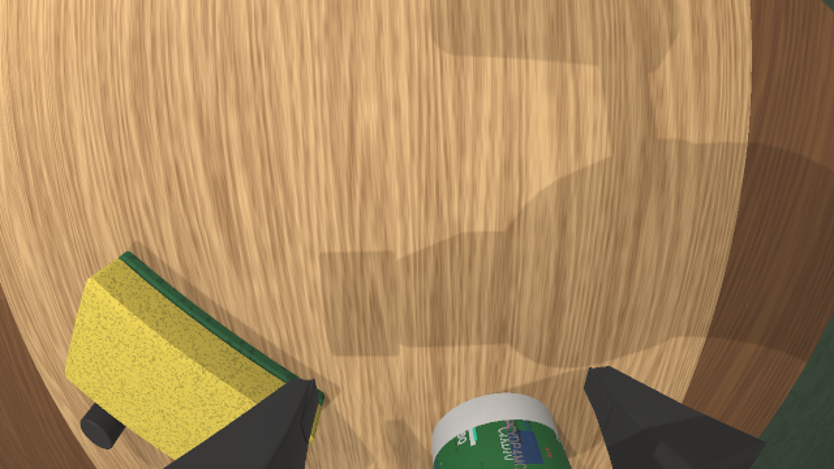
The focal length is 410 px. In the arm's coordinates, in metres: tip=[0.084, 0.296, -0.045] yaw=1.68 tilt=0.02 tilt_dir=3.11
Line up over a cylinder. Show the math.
Cylinder: at (100, 426)
Spot straight below the gripper: (446, 328)
Gap right in the image ≈ -0.156 m
Gap up in the image ≈ -0.048 m
Image right, in the arm's axes = (cos(yaw), sin(yaw)) = (cos(1.68), sin(1.68)) = (-0.109, 0.994)
Image up, in the arm's axes = (-sin(yaw), cos(yaw)) = (-0.994, -0.109)
Move = gap right × image right + gap up × image up = -0.156 × (-0.109, 0.994) + (-0.048) × (-0.994, -0.109) = (0.065, -0.150) m
Target = tip + move = (0.084, 0.296) + (0.065, -0.150) = (0.149, 0.146) m
Length of the move = √(0.065² + (-0.150)²) = 0.163 m
Lined up before the move (within 0.02 m)? 0.163 ≥ 0.02, so no
